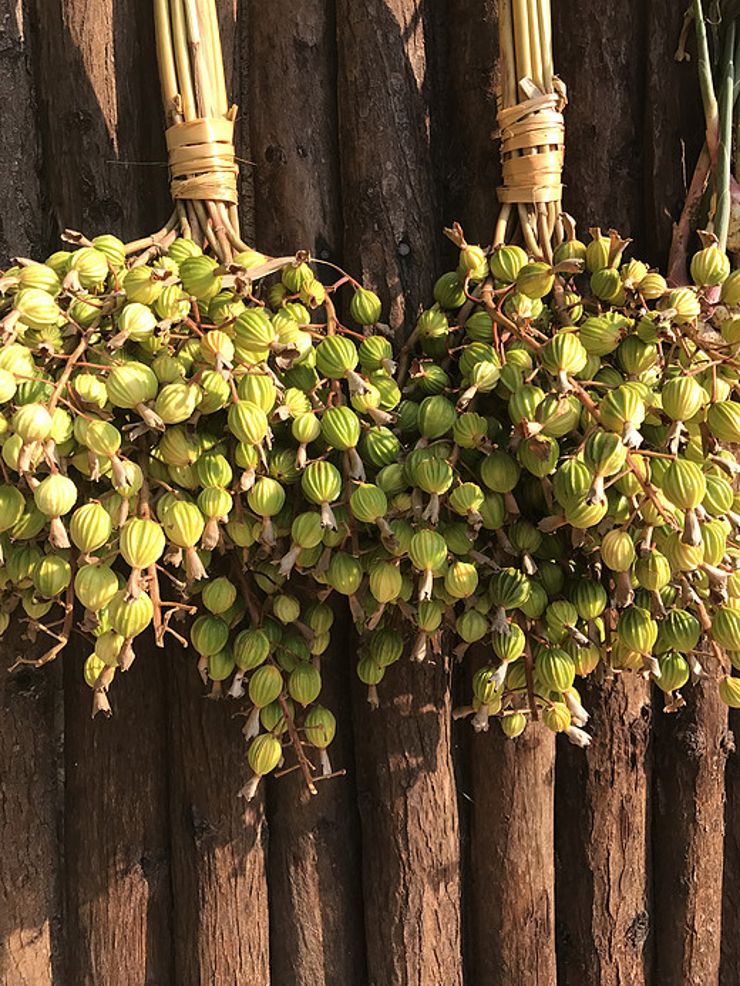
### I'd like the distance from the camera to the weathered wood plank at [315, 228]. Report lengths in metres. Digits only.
0.582

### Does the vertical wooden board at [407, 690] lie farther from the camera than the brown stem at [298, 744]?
yes

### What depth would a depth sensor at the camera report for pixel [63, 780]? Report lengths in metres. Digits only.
0.608

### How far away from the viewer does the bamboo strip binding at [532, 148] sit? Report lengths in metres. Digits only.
0.525

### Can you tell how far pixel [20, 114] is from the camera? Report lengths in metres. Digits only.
0.576

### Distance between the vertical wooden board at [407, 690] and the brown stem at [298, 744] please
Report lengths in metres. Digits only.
0.094

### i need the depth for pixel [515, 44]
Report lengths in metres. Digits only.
0.522

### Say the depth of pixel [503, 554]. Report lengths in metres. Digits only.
0.501

